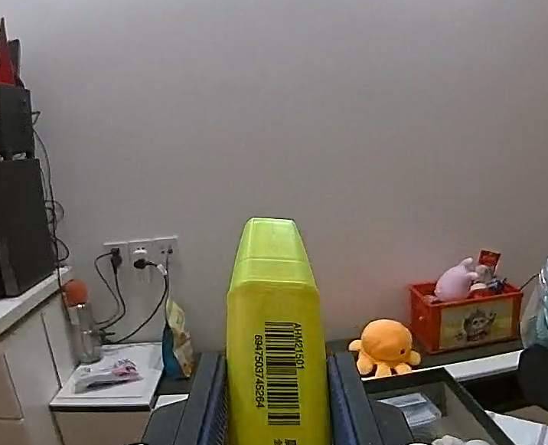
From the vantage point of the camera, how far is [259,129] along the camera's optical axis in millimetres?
1398

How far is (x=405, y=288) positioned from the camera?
4.875 feet

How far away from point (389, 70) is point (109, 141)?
35.37 inches

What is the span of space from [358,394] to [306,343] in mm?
20

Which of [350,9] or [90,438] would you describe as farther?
[350,9]

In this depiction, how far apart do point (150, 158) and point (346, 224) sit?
2.083 ft

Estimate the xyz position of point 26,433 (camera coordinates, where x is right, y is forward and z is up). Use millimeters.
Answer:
(-604, 949, -507)

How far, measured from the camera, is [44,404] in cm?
106.9

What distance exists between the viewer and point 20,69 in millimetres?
1336

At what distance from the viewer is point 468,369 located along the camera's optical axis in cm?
117.0

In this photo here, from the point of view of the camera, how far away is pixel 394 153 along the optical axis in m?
1.427

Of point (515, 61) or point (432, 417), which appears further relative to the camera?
point (515, 61)

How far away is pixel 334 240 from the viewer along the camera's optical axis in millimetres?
1454

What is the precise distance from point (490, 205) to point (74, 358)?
1430mm

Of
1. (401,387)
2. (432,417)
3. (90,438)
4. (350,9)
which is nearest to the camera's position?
(432,417)

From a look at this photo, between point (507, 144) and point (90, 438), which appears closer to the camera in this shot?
point (90, 438)

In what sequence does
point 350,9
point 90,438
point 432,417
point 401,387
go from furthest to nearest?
point 350,9 → point 90,438 → point 401,387 → point 432,417

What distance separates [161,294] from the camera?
1433 mm

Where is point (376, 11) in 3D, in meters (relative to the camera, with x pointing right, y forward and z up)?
(0.322, 1.365, 0.671)

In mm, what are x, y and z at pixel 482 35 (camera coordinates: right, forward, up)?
(698, 1388, 634)

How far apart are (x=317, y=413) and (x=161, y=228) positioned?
4.513 feet

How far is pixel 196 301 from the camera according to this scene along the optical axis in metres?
1.461

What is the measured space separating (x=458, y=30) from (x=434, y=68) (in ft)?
0.558
